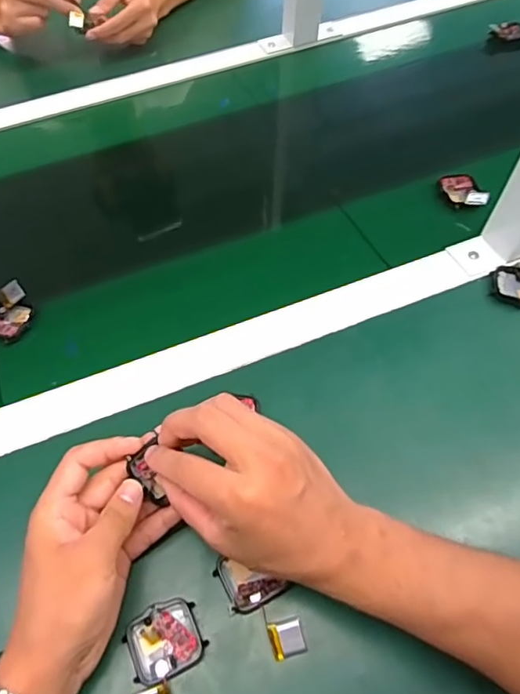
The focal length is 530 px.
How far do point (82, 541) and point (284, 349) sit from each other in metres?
0.23

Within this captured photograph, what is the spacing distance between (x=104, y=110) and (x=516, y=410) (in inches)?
35.37

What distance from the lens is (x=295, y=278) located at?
1.930 feet

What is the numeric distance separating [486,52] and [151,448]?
0.73 metres

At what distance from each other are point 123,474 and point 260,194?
2.804 feet

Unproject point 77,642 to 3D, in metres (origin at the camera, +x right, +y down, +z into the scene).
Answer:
(-0.101, 0.161, 0.306)

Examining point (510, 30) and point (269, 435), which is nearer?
point (269, 435)

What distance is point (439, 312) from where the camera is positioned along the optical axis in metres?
0.49

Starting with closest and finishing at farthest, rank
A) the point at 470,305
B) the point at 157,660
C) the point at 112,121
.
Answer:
1. the point at 157,660
2. the point at 470,305
3. the point at 112,121

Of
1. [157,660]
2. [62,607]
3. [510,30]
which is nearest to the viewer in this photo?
[62,607]

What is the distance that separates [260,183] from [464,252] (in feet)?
2.12

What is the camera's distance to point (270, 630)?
36.5 cm

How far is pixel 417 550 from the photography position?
0.34m

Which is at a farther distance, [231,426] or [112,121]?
[112,121]

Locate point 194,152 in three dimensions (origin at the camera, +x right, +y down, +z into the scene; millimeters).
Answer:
(-135, -404, 1057)

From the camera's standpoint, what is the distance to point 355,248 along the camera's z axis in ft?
1.81

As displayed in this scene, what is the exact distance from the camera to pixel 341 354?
0.47 m

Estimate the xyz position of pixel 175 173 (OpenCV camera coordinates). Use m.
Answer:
(-0.178, -0.364, 1.071)

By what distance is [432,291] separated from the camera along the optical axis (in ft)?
1.64

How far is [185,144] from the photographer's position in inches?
41.19

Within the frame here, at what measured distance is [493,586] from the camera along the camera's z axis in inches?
12.85

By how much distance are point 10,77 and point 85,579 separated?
713mm
